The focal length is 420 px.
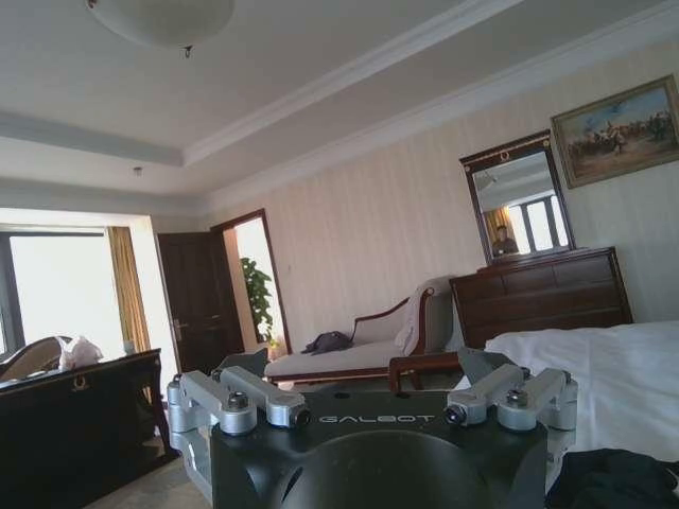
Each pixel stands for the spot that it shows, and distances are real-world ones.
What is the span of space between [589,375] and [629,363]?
0.558 ft

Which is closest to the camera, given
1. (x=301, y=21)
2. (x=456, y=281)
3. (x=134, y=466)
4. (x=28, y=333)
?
(x=301, y=21)

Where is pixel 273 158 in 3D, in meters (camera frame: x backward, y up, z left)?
(-4.421, 1.080, 0.715)

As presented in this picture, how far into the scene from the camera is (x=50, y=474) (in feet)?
8.294

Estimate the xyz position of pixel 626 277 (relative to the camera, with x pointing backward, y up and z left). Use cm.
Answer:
(-313.9, -12.8, -216.7)

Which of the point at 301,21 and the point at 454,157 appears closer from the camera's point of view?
the point at 301,21

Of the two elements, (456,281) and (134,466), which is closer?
(134,466)

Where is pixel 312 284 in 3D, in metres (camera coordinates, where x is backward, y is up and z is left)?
(-4.600, -0.268, 0.311)

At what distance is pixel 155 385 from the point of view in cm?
301.0

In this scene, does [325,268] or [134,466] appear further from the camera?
[325,268]

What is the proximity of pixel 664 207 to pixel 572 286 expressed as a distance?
0.928m

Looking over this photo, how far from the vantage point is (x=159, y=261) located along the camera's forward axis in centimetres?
467.7

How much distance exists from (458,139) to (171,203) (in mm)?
3386

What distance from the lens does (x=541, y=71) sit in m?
3.365

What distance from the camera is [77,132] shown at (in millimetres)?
3225

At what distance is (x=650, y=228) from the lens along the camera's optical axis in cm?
305.2

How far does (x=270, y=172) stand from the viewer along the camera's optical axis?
480.1 cm

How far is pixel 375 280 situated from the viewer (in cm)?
421.7

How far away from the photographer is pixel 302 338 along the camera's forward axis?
468.2cm

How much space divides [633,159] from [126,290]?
17.286ft

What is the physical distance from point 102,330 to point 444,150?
14.267 feet

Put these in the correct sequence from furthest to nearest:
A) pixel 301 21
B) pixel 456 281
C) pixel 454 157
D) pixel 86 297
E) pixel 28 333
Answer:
pixel 86 297, pixel 28 333, pixel 454 157, pixel 456 281, pixel 301 21

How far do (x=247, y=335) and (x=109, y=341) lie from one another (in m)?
1.621
